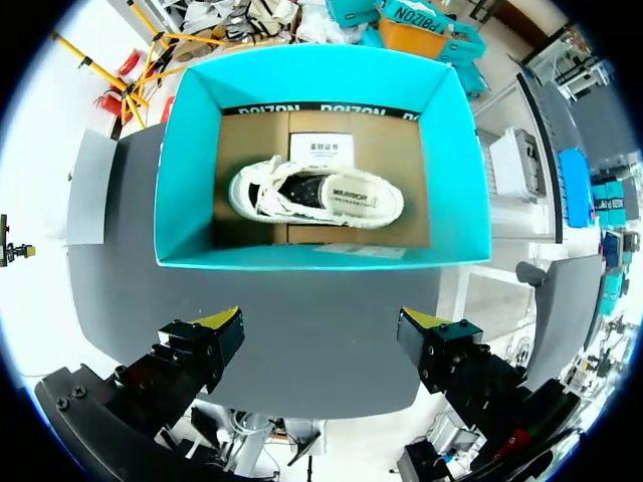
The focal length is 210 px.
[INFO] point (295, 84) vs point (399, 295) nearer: point (295, 84)
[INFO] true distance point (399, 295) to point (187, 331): 34.8 cm
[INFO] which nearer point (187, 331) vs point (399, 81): point (187, 331)
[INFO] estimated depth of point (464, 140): 22.1 cm
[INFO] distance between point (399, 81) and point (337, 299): 37.6 cm
